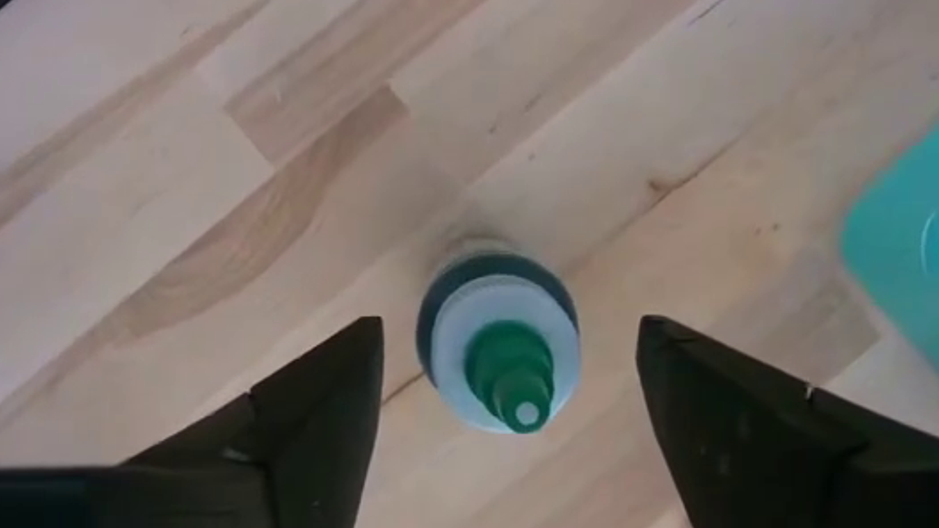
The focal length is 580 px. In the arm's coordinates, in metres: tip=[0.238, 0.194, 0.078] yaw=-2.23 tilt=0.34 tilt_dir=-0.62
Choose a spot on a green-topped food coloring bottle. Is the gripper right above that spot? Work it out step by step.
Green-topped food coloring bottle: at (507, 360)
Where the gripper would land: (523, 349)
Gap right in the picture ~ -0.004 m
Gap up in the picture ~ 0.002 m
Picture right, in the arm's axes = (cos(yaw), sin(yaw)) = (cos(-2.23), sin(-2.23)) = (-0.612, -0.790)
Picture up, in the arm's axes = (-sin(yaw), cos(yaw)) = (0.790, -0.612)
Move = gap right * picture right + gap up * picture up = -0.004 * (-0.612, -0.790) + 0.002 * (0.790, -0.612) = (0.004, 0.002) m
New position = tip + move = (0.238, 0.194) + (0.004, 0.002) = (0.242, 0.196) m
Length of the move = sqrt(0.004**2 + 0.002**2) = 0.004 m
Lined up (within 0.02 m)? 0.004 < 0.02, so yes
